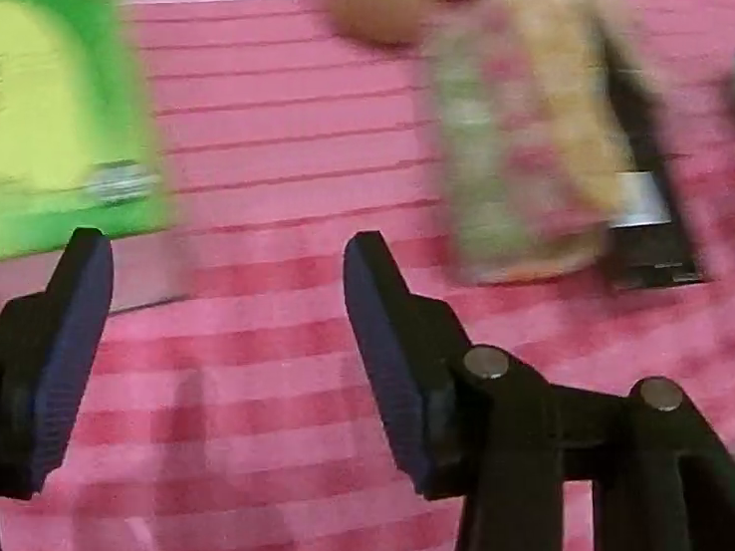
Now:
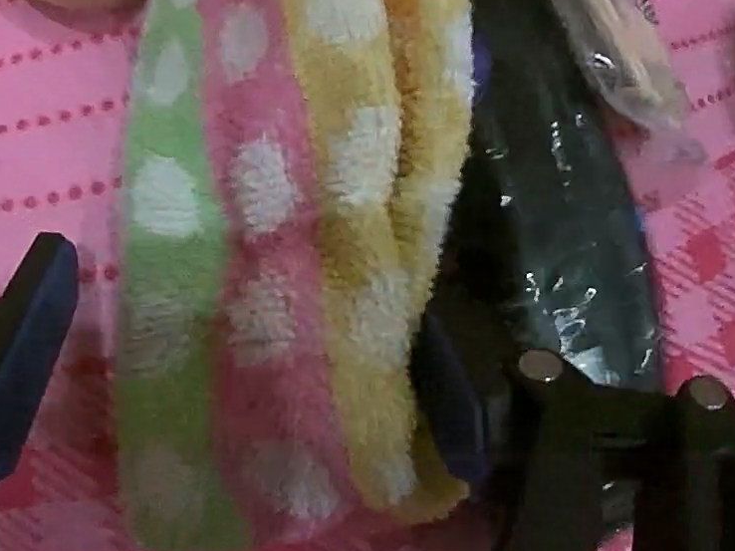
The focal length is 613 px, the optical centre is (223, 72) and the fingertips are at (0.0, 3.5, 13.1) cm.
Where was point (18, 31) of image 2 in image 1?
[348, 51]
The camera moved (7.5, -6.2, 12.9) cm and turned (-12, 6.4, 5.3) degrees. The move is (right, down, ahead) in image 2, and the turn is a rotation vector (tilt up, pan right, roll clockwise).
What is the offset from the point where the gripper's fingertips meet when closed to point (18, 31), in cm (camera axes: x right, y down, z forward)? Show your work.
Same point in image 1: (348, 51)
Lens distortion: small
Corrected for the turn = (348, 51) rotated by (12, -6.4, -5.3) degrees = (272, -88)
Shift in x = 272 - 18 = 254 px
Pixels from centre = 272 - 223 = 49 px
Depth = (focal length × move right - pixels from centre × move ahead) / shift = (613 × 7.5 - 49 × 12.9) / 254 = (4597.5 - 632.1) / 254 = 3965.4 / 254 = 15.6 cm
Right of the camera ≈ -5.4 cm
Down from the camera ≈ -1.1 cm
From the fingertips = (right, down, depth) - fingertips = (-5.4, -1.1, 15.6) - (0.0, 3.5, 13.1) = (-5.4, -4.6, 2.5) cm
Would the fingertips close on that exact spot? no
